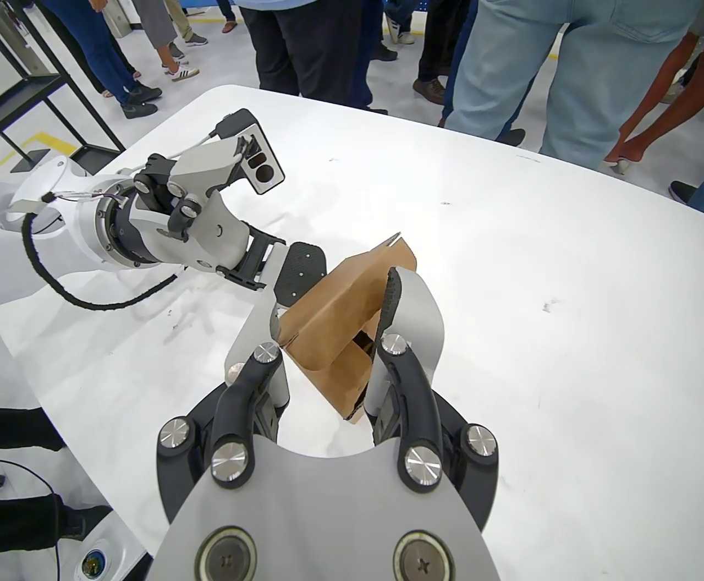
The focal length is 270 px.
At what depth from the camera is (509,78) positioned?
0.52 metres

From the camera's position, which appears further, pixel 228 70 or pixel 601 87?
pixel 228 70

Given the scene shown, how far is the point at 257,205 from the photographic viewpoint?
36.1 cm

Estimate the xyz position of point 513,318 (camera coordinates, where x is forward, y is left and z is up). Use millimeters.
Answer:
(249, -173, -35)

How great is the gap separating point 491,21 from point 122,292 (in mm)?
789

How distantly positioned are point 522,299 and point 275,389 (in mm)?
269

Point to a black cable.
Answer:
(92,306)

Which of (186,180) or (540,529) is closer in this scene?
(186,180)

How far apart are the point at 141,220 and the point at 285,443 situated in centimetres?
20.1

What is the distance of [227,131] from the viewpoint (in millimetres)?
213

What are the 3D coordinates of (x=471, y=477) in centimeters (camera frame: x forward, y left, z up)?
(6.1, -3.3, -4.8)

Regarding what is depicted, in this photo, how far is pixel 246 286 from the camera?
0.21 m

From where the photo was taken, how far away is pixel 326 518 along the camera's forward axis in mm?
50

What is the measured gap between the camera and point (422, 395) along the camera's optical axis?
2.77 inches

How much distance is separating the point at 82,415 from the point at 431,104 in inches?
76.89

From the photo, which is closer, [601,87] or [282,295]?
[282,295]

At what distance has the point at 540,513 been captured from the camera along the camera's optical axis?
0.575 ft

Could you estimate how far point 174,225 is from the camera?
145 millimetres
